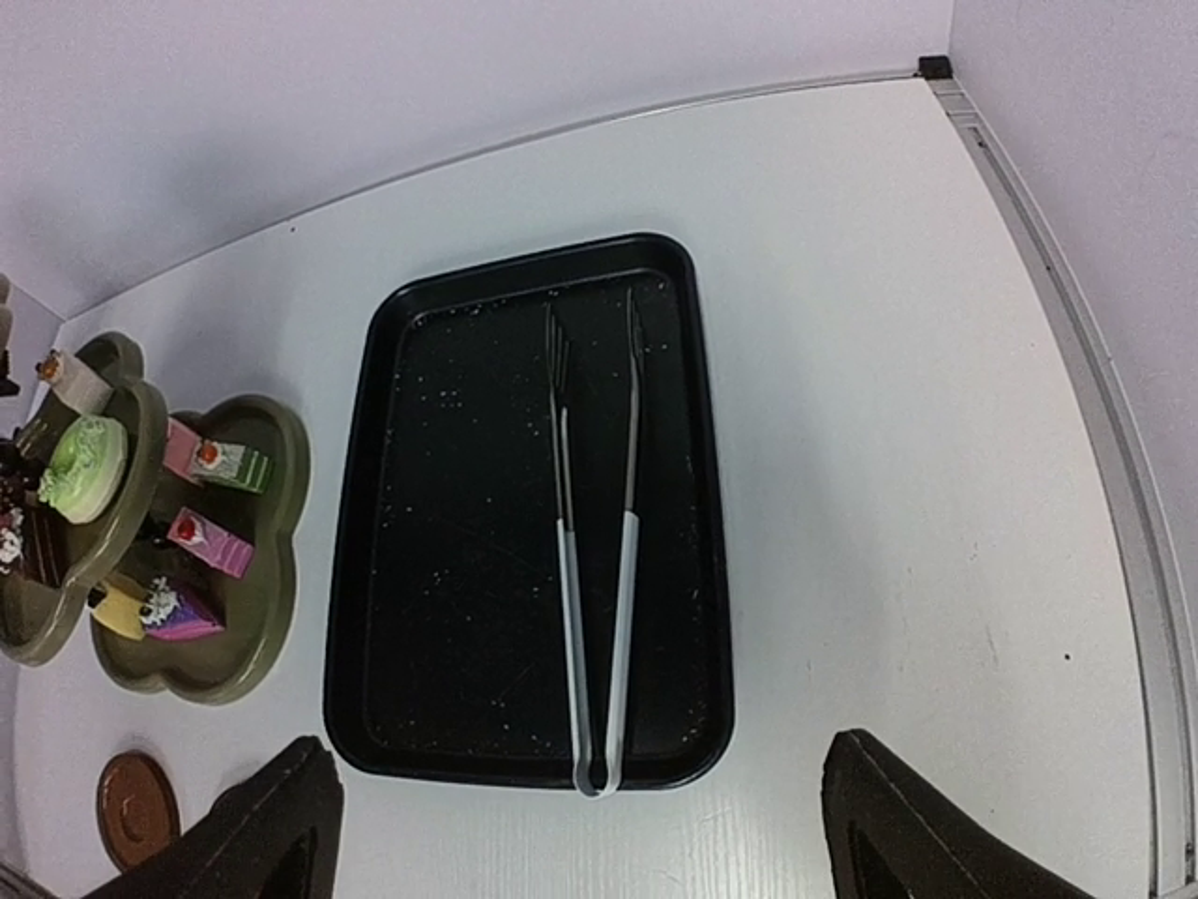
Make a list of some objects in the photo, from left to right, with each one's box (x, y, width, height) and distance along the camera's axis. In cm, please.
- brown round lid: [97, 751, 83, 122]; 37.7 cm
- purple toy cake slice: [140, 577, 83, 65]; 39.8 cm
- black tray: [324, 236, 410, 552]; 36.4 cm

